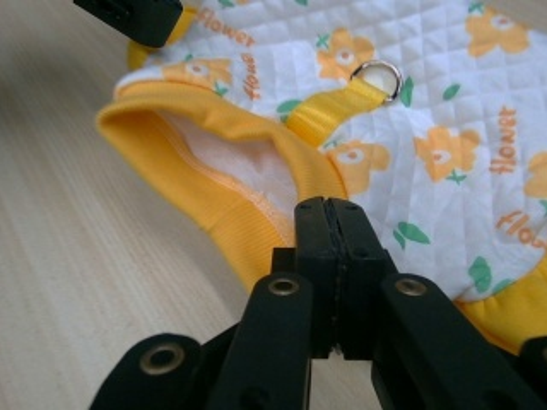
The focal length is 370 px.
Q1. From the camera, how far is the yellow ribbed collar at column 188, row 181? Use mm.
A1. Approximately 151 millimetres

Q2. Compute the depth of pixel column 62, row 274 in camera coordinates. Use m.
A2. Approximately 0.172 metres

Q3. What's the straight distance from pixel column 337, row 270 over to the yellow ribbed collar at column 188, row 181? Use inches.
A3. Approximately 3.6 inches

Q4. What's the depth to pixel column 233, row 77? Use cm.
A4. Approximately 17.1 centimetres

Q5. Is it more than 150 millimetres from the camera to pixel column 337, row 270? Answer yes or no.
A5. No

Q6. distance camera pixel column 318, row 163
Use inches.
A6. Approximately 5.1 inches

